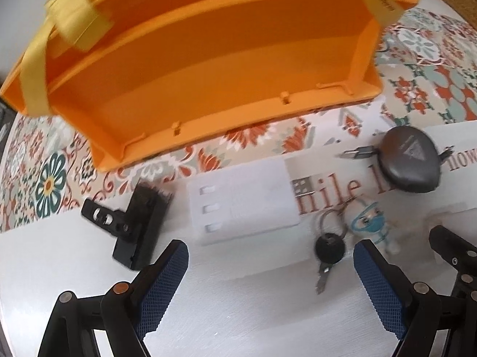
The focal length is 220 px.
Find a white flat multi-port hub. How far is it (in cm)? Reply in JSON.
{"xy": [243, 203], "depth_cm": 15.1}
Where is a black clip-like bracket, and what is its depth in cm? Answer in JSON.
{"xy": [135, 225], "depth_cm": 13.9}
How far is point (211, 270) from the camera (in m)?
0.151
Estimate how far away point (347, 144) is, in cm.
18.0
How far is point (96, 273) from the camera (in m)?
0.149
